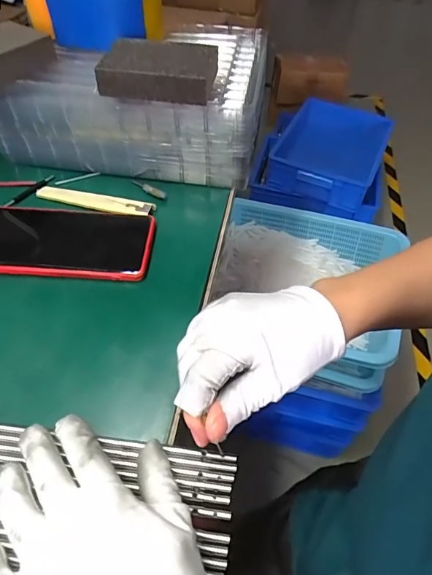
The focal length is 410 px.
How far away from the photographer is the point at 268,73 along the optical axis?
5.059ft

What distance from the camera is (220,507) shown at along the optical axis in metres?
0.260

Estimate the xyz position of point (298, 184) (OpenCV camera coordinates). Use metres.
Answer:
(0.240, -0.299, 1.180)

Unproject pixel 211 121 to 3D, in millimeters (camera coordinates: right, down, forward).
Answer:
(-4, -157, 378)

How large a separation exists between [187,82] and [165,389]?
9.90 inches

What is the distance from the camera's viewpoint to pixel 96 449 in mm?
257

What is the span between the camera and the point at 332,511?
374mm

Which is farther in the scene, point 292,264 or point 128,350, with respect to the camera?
point 292,264

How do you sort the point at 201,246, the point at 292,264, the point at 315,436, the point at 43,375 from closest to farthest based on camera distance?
the point at 43,375
the point at 201,246
the point at 292,264
the point at 315,436

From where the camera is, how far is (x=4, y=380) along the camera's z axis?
31.6 centimetres

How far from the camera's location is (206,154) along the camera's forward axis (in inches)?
15.99

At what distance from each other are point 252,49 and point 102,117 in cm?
19.5

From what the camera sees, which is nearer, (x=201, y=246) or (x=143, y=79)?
(x=143, y=79)

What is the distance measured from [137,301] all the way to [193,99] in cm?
18.3

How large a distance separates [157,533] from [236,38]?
0.469 meters

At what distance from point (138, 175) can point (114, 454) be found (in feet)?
0.928

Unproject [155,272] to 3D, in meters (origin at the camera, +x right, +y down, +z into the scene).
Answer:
(-0.055, -0.015, 0.374)

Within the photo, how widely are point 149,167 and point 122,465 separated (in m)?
0.287

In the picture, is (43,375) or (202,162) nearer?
(43,375)

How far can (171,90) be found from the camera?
1.143 ft

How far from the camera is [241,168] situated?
1.374ft

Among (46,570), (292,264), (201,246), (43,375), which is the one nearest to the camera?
(46,570)

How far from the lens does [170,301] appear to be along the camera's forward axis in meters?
0.355
